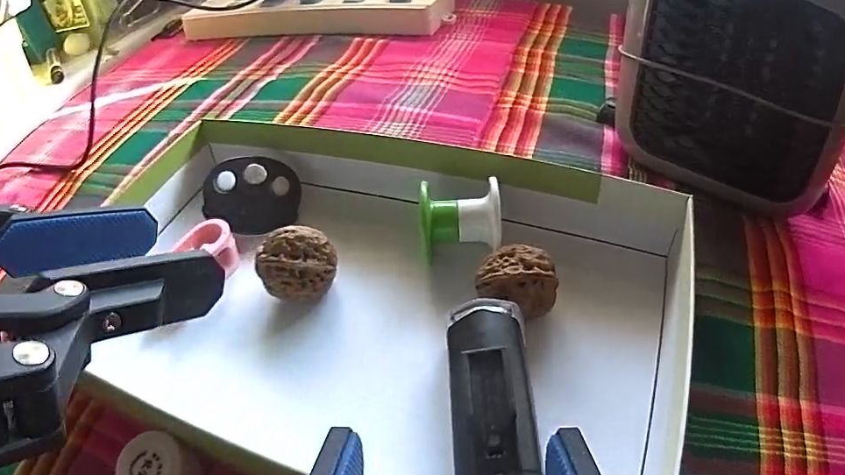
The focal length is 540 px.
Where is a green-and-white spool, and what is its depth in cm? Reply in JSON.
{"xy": [458, 221], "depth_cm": 20.4}
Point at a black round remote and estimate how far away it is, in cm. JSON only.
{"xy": [252, 193], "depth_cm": 22.7}
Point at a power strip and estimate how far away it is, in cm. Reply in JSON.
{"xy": [323, 9], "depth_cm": 38.6}
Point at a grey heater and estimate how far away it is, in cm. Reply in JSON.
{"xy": [748, 66], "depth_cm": 19.0}
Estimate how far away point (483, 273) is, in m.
0.192
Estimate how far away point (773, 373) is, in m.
0.184
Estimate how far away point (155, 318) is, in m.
0.114
